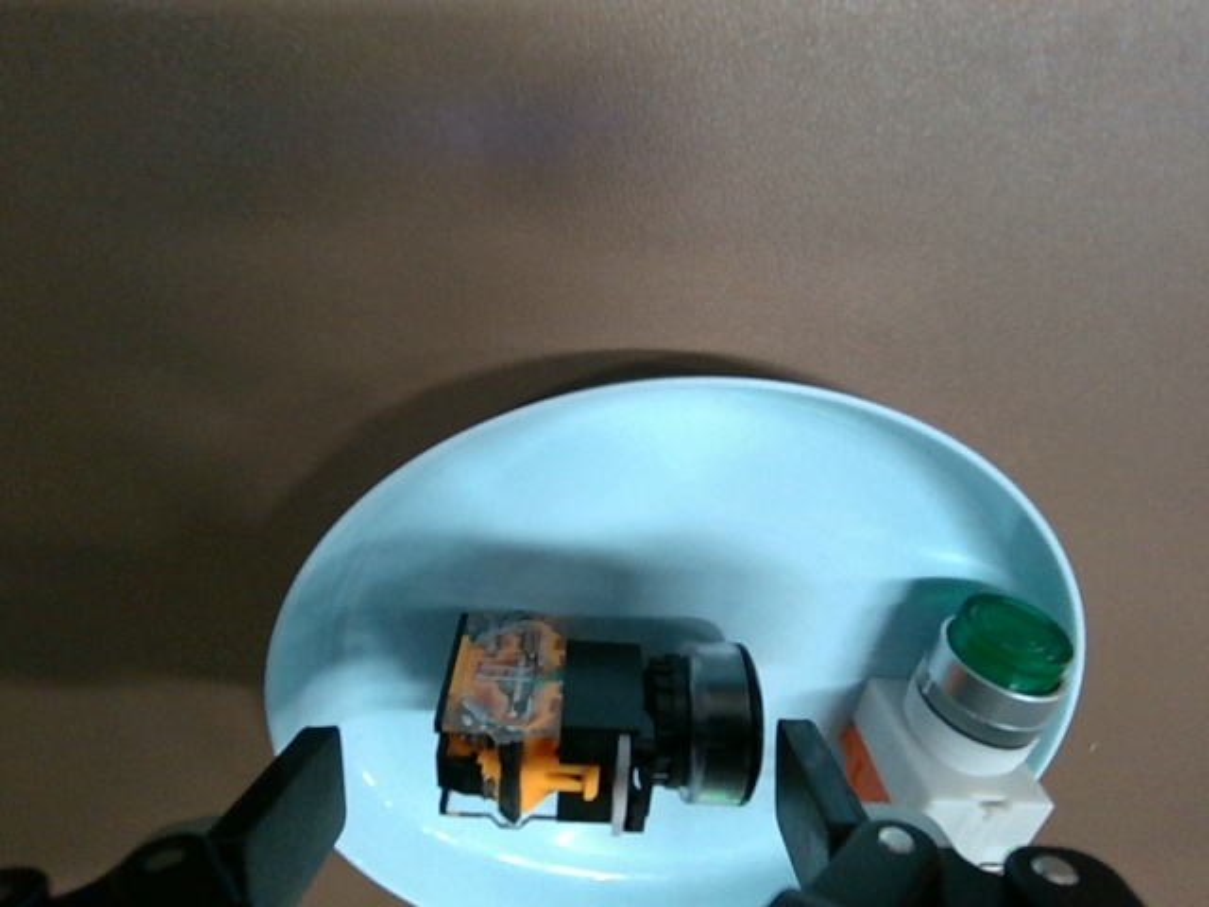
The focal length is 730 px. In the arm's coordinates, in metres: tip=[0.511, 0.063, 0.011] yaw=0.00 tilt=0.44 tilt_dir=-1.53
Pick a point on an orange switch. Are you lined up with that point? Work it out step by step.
Orange switch: at (594, 718)
Where the gripper would land: (564, 738)
Error right in the picture ≈ 0.007 m
Error up in the picture ≈ 0.017 m
Picture right, in the arm's axes = (cos(yaw), sin(yaw)) = (cos(0.00), sin(0.00)) = (1.000, 0.000)
Picture up, in the arm's axes = (-sin(yaw), cos(yaw)) = (0.000, 1.000)
Move = error right × picture right + error up × picture up = 0.007 × (1.000, 0.000) + 0.017 × (0.000, 1.000) = (0.007, 0.017) m
Goal = tip + move = (0.511, 0.063) + (0.007, 0.017) = (0.518, 0.080) m
Length of the move = √(0.007² + 0.017²) = 0.018 m
Lined up (within 0.02 m)? 0.018 < 0.02, so yes
